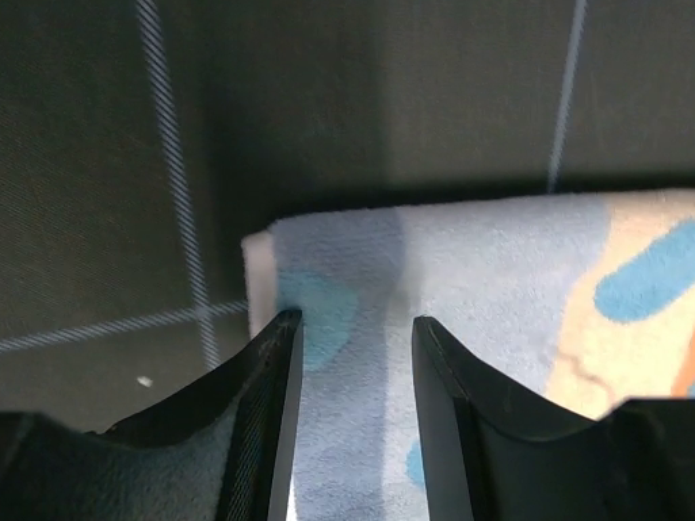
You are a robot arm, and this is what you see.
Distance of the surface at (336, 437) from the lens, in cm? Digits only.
17.2
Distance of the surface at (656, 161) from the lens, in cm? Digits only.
16.0
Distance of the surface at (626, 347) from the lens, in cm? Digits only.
18.5
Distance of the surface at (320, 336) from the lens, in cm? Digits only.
15.2
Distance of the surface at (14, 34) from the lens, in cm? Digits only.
10.6
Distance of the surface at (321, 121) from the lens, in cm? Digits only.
12.9
